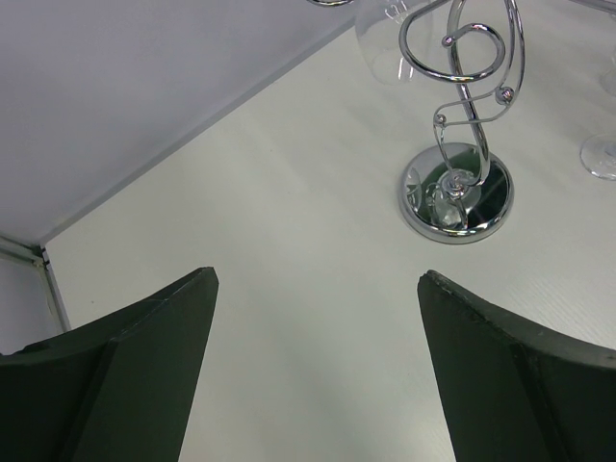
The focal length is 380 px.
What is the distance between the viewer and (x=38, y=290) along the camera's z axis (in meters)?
0.641

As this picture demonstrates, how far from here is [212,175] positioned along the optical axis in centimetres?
61.9

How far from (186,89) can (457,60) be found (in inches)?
18.19

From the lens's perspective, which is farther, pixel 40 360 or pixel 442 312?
pixel 442 312

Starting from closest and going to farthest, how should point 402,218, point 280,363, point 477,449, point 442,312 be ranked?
point 477,449 → point 442,312 → point 280,363 → point 402,218

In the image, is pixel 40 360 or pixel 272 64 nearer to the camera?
pixel 40 360

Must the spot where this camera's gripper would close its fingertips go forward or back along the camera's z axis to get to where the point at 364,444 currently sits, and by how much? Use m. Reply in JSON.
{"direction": "forward", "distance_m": 0.269}

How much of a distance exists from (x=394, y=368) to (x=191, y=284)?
37.4cm

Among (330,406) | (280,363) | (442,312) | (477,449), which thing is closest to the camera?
(477,449)

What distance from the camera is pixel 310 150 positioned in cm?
59.3

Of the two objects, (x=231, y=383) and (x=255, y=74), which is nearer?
(x=231, y=383)

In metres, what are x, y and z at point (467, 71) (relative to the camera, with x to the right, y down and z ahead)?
(0.240, -0.248, 0.579)

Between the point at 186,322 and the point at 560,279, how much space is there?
461mm

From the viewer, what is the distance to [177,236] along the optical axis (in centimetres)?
58.7

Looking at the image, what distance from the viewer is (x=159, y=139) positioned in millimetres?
662

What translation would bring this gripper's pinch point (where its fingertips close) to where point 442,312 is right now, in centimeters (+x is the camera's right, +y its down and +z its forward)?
(4.1, 0.7, -2.8)

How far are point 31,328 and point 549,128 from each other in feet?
2.695

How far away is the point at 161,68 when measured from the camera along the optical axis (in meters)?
0.575

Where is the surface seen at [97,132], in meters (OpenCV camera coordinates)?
(-0.341, -0.158, 0.591)

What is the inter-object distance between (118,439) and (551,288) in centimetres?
47.9

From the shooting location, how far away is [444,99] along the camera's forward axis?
0.572m

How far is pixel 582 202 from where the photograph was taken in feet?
1.526

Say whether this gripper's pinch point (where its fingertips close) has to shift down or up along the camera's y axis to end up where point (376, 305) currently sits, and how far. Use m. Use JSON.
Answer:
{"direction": "down", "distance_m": 0.074}

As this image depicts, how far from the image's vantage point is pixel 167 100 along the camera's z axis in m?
0.619

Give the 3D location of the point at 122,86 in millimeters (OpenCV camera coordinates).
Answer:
(-287, -219, 562)

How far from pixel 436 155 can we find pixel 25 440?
0.531 meters

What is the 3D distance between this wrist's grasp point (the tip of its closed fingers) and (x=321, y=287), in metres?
0.356
